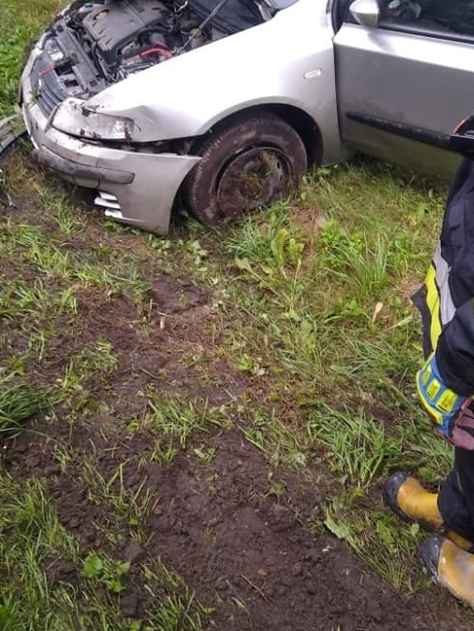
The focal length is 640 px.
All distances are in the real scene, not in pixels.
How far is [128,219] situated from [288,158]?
84 centimetres

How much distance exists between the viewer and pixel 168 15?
3.27 meters

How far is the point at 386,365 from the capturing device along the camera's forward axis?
249cm

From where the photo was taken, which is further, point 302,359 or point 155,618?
point 302,359

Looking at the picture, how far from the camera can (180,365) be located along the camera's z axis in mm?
2526

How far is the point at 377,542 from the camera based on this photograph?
6.54 ft

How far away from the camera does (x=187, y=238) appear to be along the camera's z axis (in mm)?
3115

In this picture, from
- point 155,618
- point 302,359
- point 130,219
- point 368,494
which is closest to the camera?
point 155,618

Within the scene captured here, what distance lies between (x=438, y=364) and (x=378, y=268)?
155 cm

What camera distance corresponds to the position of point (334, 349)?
2.58 meters

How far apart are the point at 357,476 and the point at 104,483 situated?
83 centimetres

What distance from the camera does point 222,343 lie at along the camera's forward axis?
2623 millimetres

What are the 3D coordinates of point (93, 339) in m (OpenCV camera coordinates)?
(-0.57, 0.09, 2.58)

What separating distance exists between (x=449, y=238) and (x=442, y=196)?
199 cm

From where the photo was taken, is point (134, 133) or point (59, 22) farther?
point (59, 22)

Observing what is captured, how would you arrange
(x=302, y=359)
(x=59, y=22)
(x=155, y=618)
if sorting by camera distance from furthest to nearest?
(x=59, y=22)
(x=302, y=359)
(x=155, y=618)

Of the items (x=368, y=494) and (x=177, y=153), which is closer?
(x=368, y=494)

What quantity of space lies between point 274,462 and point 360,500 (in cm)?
31

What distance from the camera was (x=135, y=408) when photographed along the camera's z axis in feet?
7.66

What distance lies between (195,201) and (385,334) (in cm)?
109

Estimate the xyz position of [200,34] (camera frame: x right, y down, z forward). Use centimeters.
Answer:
(-18, -134, 296)

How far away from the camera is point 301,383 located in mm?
2451

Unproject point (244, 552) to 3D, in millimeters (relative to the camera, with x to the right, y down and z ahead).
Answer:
(26, 709, 1963)
